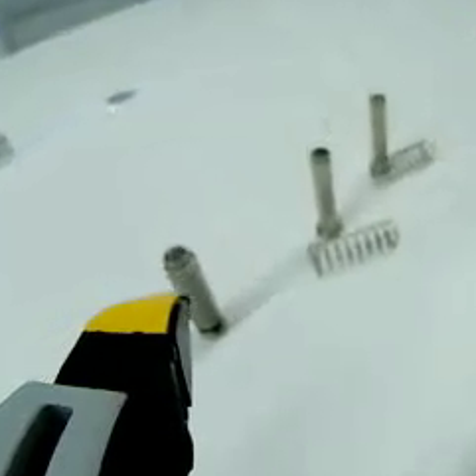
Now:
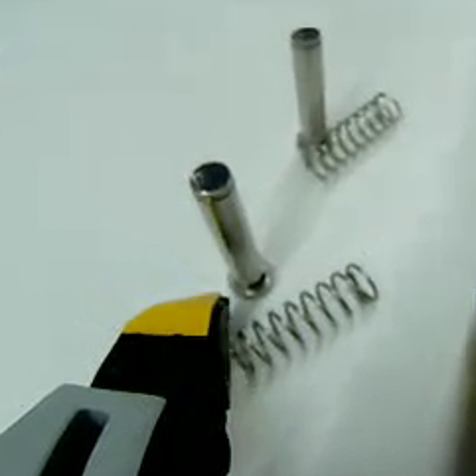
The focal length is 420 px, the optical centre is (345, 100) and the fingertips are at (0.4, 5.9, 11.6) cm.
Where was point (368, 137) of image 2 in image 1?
[412, 163]
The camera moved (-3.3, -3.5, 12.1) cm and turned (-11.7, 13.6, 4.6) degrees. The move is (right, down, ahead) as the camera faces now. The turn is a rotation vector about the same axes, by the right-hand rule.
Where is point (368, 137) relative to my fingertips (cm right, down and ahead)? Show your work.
Same point in image 1: (412, 163)
Lens distortion: small
Without the rotation = (412, 163) rotated by (11.7, -13.6, -4.6) degrees = (313, 75)
Disparity in y = 75 - 137 = -62 px
Pixels from centre = 75 - 100 = -25 px
Depth = (focal length · move down - pixels from centre · move ahead) / disparity = (420 · (-3.5) - (-25) · 12.1) / (-62) = (-1470 - (-302.5)) / (-62) = -1167.5 / (-62) = 18.8 cm
Right of the camera = (x - centre x) · depth / focal length = (368 - 345) · 18.8 / 420 = 1.0 cm
Down from the camera = (y - centre y) · depth / focal length = (137 - 100) · 18.8 / 420 = 1.7 cm
Offset = (right, down, depth) - fingertips = (1.0, 1.7, 18.8) - (0.4, 5.9, 11.6) = (0.6, -4.2, 7.2) cm
Would closing now pinch that exact spot? no
